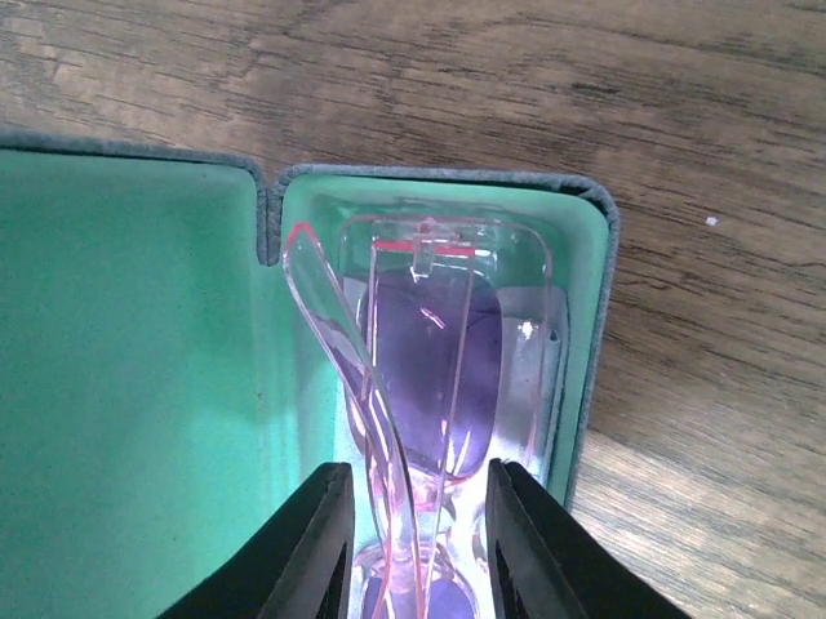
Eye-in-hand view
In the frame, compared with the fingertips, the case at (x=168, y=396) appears higher.
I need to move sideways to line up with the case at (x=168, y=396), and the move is 4.7 centimetres to the left.
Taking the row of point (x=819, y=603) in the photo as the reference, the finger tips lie above it.
